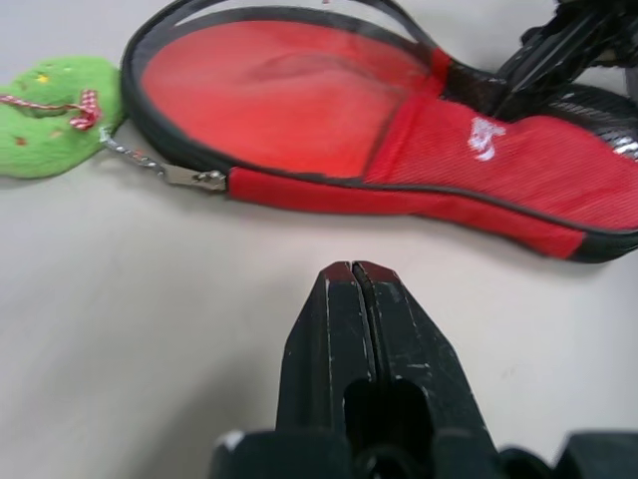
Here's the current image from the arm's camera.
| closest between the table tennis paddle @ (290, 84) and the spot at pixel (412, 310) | the spot at pixel (412, 310) |
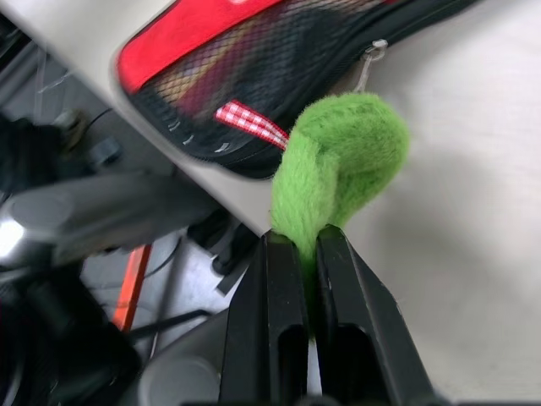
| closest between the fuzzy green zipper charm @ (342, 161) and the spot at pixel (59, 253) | the fuzzy green zipper charm @ (342, 161) |
